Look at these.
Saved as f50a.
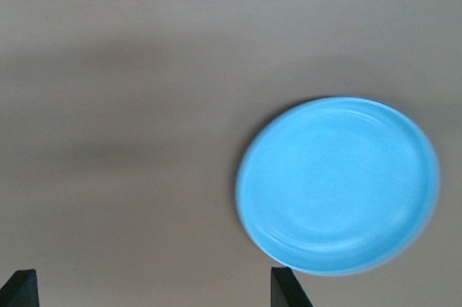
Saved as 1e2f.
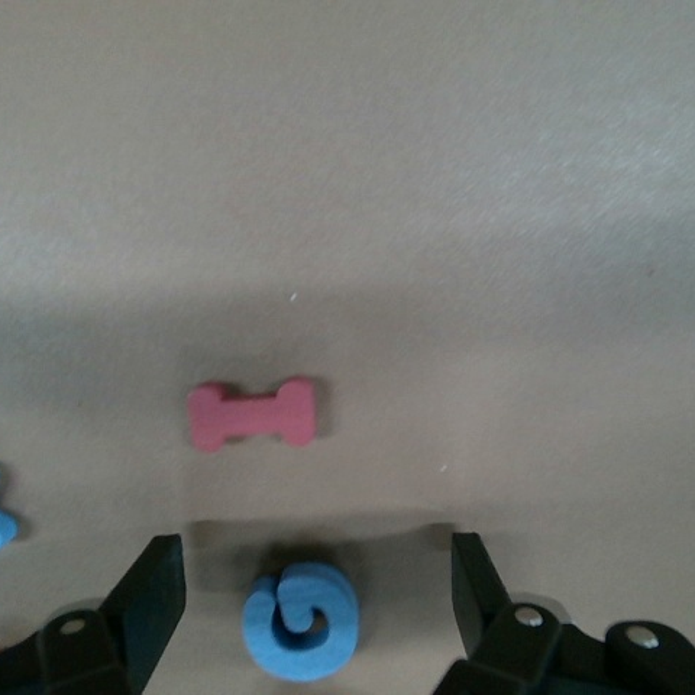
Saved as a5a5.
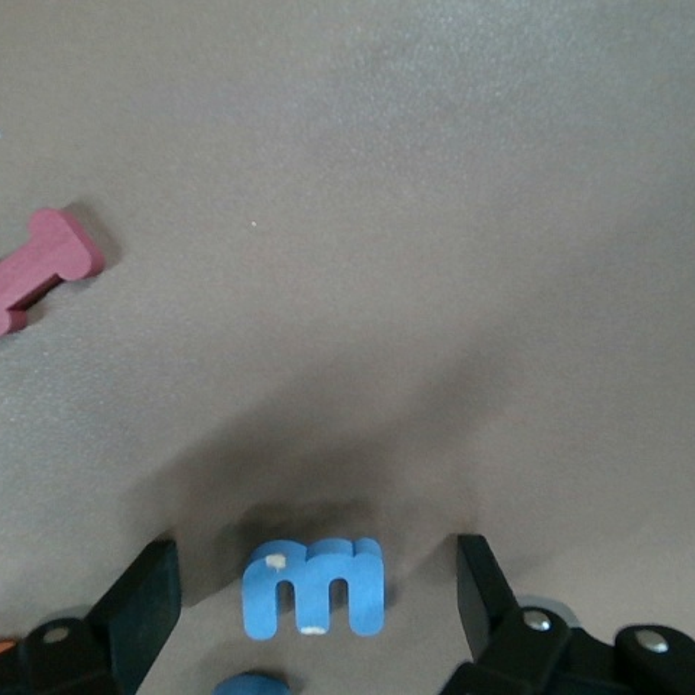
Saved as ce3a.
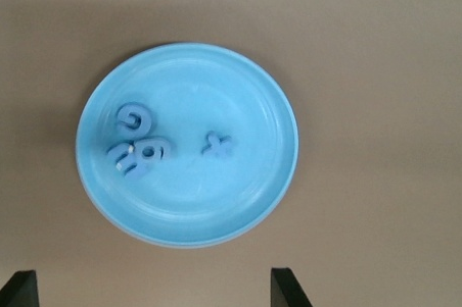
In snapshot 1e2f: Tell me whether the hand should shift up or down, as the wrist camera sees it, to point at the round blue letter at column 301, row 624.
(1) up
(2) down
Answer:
2
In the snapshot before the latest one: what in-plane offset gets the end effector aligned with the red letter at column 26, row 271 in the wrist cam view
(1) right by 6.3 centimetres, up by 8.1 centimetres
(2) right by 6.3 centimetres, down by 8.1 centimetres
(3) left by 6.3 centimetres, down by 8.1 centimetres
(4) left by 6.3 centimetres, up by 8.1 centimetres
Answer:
4
